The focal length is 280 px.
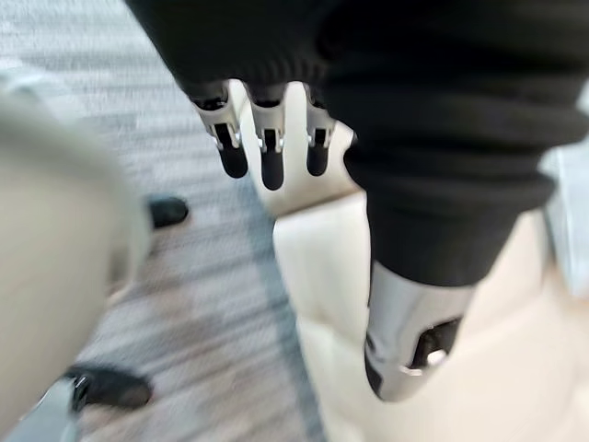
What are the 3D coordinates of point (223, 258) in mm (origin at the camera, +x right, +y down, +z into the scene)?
(-174, 66, 608)

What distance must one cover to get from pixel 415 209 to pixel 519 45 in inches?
1.14

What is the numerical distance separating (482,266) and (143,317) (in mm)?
606

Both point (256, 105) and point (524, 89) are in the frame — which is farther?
point (256, 105)

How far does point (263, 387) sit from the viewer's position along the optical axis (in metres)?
0.615

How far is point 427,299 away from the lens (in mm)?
65

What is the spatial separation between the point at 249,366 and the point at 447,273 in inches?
25.11

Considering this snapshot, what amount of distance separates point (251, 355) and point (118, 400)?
0.248 metres

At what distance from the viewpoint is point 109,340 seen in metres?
0.506

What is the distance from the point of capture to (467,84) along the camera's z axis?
44 millimetres

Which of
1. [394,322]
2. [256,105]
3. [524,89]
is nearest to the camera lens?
[524,89]

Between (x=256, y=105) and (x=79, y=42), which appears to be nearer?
(x=256, y=105)

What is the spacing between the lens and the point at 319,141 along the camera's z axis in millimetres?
162

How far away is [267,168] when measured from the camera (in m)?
0.182

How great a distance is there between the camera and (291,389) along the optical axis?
2.102 ft

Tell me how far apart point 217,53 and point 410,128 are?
47 mm

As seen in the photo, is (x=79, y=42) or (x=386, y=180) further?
(x=79, y=42)

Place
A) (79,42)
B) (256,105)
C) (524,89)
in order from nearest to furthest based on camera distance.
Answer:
(524,89) < (256,105) < (79,42)

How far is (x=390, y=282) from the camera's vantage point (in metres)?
0.067

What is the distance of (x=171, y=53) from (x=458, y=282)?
85mm

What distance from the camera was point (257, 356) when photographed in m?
0.617

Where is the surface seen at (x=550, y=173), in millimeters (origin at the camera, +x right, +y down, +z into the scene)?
(337, -73, 375)

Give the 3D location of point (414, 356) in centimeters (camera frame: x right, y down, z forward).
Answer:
(3.0, 3.5, 7.5)
